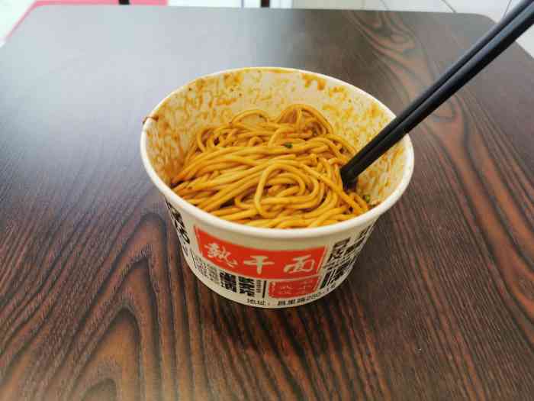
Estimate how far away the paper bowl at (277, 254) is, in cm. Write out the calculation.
Edge pixels: (140, 154), (414, 154)
Actual size ≈ 17.2 cm
Size in the image = 414 - 140 = 274 px
Focal length ≈ 420 px
Depth = focal length * actual size / size in the image = 420 * 17.2 / 274 = 26.4 cm
